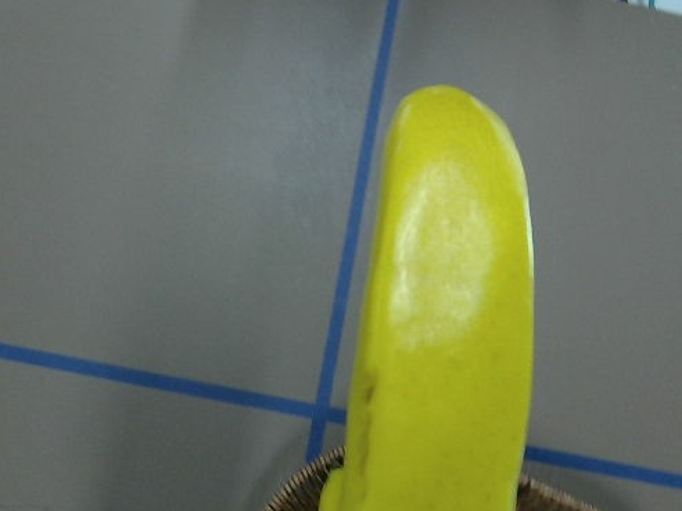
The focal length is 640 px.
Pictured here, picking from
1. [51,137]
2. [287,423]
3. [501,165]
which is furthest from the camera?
[51,137]

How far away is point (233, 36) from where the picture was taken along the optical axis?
0.525m

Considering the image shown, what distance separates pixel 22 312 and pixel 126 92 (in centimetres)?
18.4

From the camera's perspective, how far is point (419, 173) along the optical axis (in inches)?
5.30

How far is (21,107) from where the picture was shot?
49.4 cm

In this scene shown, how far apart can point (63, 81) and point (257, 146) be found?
0.162 meters

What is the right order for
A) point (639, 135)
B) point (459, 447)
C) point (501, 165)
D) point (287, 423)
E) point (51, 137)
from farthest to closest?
point (639, 135) → point (51, 137) → point (287, 423) → point (501, 165) → point (459, 447)

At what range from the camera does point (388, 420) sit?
0.390 feet

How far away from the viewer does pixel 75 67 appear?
50.6 centimetres

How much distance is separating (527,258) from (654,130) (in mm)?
480

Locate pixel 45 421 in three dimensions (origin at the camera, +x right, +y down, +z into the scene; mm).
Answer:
(-197, 111, 436)

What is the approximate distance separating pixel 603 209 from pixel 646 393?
0.145 m

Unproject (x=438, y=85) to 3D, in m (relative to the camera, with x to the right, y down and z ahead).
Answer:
(0.082, -0.144, 0.530)

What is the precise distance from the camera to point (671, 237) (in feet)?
1.678

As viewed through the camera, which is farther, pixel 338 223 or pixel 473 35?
pixel 473 35

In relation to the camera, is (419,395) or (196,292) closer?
(419,395)

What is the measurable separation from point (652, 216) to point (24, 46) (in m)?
0.524

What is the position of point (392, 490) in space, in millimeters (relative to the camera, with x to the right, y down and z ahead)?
(9, 42, 118)

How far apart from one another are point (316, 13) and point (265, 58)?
0.063 meters

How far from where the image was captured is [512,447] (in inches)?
4.70

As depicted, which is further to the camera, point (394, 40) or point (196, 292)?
point (394, 40)

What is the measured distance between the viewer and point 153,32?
0.520m

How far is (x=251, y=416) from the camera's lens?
17.66 inches
